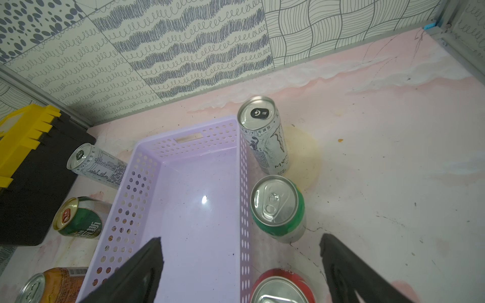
what's the in-plane offset to the red can seen at (280, 284) from the tool tip's line
[A] left by 36 mm, down by 86 mm
[B] right by 36 mm, up by 86 mm
[C] right by 36 mm, down by 86 mm
[D] left by 36 mm, up by 86 mm

C

In the end effector's frame, what displacement reaches the silver-white can seen at (258, 115)?
[A] left by 22 mm, up by 24 mm, forward by 156 mm
[B] right by 22 mm, up by 24 mm, forward by 156 mm
[C] left by 22 mm, down by 24 mm, forward by 156 mm
[D] right by 22 mm, down by 24 mm, forward by 156 mm

B

What distance is the bright green can seen at (81, 216) from the robot's fingertips?
[A] 179 mm
[B] 359 mm

B

Measured only along the gripper's pointing direction, how far away from the fingertips is the red can seen at (280, 284) (millimetres)?

25 mm.

